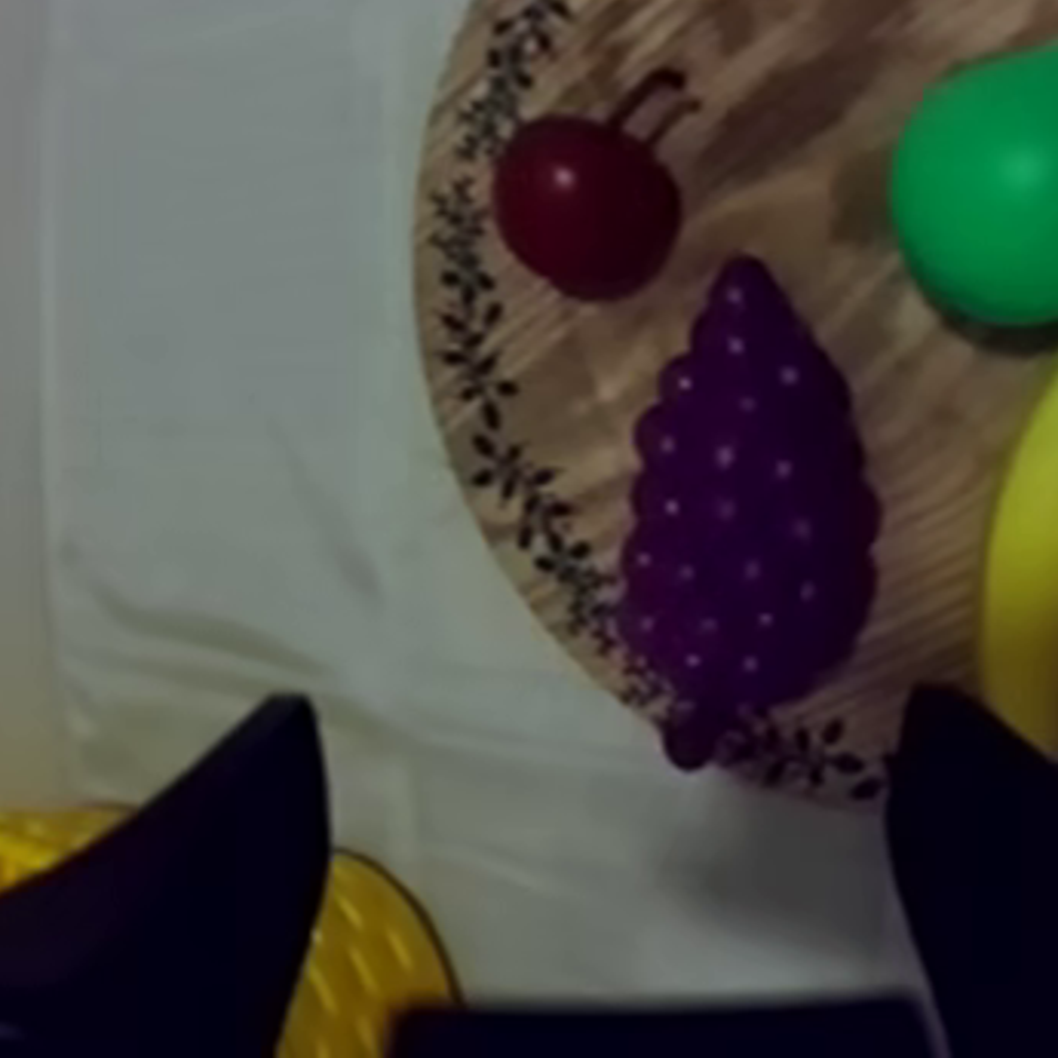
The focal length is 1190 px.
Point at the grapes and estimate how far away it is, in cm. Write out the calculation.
Position in the image: (752, 504)
Endpoints: (630, 506), (878, 521)
Size in the image = sqrt((878 - 630)^2 + (521 - 506)^2) = 248 px
Real size: about 6.9 cm
Depth = focal length * real size / size in the image = 1190 * 6.9 / 248 = 33.1 cm
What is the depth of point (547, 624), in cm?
38.3
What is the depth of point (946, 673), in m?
0.324
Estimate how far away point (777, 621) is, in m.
0.305
